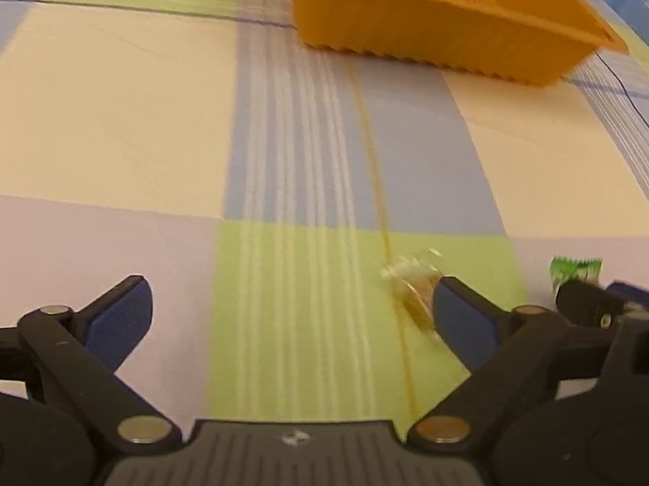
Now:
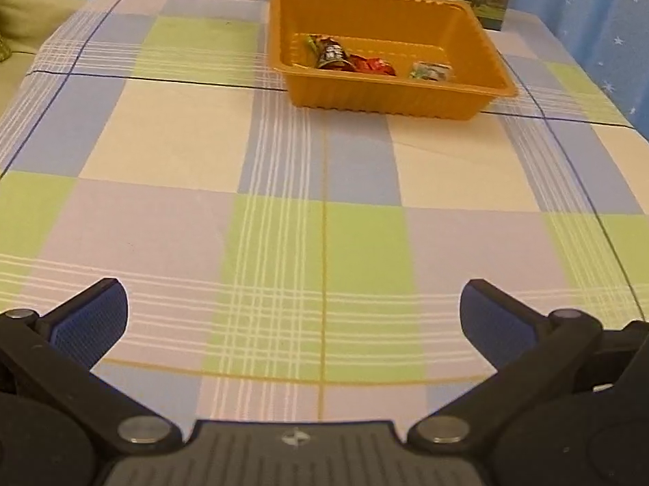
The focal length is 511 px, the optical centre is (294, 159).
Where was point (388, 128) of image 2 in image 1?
[450, 92]
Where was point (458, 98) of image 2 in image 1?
[549, 56]
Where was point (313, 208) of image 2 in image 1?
[368, 248]
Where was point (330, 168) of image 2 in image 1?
[382, 164]
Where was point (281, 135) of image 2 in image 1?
[290, 100]
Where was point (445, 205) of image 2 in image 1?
[562, 231]
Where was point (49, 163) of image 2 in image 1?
out of view
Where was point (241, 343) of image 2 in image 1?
out of view
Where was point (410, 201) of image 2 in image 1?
[516, 227]
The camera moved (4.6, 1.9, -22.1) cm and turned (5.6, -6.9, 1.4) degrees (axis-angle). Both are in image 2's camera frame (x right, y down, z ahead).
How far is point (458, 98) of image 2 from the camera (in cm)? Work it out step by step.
Match in image 1: (549, 56)
Lens distortion: too large to triangulate
Depth by eye ≈ 54.2 cm
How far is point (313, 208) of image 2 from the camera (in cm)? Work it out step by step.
Match in image 1: (368, 248)
Lens distortion: small
Corrected for the turn = (368, 248) rotated by (-5.6, 6.9, -1.4) degrees = (438, 301)
Disparity in x = 438 − 313 = 125 px
Pixels from centre = 438 − 294 = 144 px
Depth = (focal length × move right − pixels from centre × move ahead) / disparity = (511 × 4.6 − 144 × (-22.1)) / 125 = (2350.6 − (-3182.4)) / 125 = 5533 / 125 = 44.3 cm
